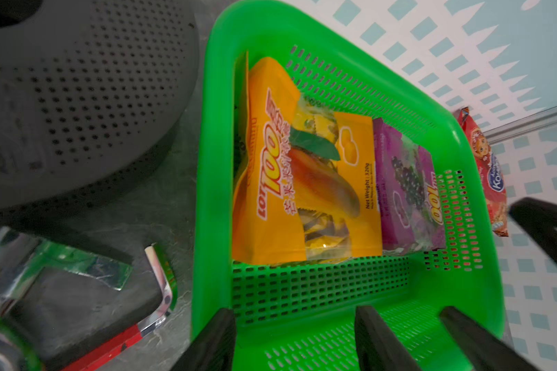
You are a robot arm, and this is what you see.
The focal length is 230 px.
Which half of the photo would a careless crop have to discard to lose the grey perforated disc, left or right?
[1] right
[2] left
[2]

If a plan requires the grey perforated disc to be left of the gripper in the camera view, is that requirement met?
[1] no
[2] yes
[2]

